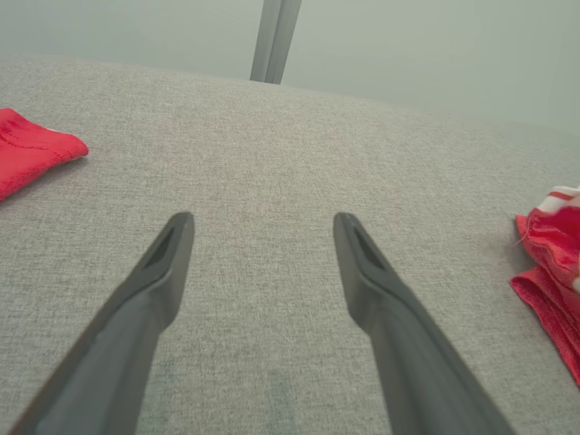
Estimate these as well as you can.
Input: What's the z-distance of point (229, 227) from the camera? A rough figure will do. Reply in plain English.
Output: About 8 inches from the camera.
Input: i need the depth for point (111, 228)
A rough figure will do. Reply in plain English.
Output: Maybe 7 inches.
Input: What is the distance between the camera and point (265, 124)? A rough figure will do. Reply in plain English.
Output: That's 12 inches.
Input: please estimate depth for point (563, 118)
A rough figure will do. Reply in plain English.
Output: I'd say 39 inches.
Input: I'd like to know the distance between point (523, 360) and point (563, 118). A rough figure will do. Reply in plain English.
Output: It's about 42 inches.
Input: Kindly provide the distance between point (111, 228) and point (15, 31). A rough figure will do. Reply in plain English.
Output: About 25 inches, straight-line.
